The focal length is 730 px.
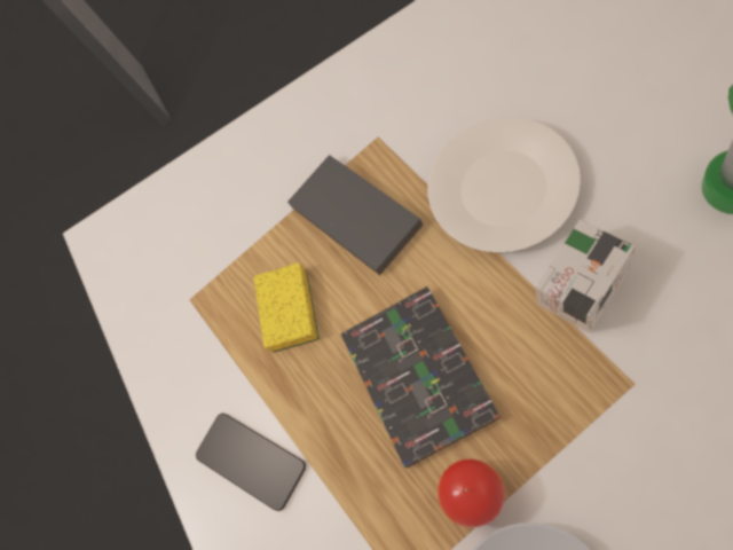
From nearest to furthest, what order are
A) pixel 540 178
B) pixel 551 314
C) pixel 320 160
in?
1. pixel 551 314
2. pixel 540 178
3. pixel 320 160

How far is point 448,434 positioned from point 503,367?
0.108 m

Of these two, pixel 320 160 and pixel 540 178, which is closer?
pixel 540 178

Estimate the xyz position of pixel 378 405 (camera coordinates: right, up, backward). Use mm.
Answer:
(15, -159, -897)

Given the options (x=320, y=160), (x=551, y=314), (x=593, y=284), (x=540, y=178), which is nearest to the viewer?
(x=593, y=284)

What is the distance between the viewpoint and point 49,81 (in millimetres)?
2446

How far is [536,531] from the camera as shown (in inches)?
31.51

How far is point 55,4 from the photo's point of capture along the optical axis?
5.779 ft

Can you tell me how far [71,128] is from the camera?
2.347 meters

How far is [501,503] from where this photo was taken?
0.797 meters

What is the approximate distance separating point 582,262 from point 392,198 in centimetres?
27.2

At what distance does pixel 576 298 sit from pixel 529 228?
0.449ft

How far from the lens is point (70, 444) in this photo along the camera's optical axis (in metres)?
1.953

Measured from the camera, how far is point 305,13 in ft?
7.431

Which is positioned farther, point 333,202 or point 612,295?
point 333,202

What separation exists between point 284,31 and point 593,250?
1.671 meters

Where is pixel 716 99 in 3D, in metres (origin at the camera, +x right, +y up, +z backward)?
(0.451, 0.227, -0.942)

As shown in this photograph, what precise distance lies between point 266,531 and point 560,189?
0.566m

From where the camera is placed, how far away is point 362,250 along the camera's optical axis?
0.970 m

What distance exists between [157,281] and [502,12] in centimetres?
64.0

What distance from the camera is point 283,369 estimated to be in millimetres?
965

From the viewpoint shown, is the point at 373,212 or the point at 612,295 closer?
the point at 612,295

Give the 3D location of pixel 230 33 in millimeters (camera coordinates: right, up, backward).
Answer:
(-430, 763, -2314)
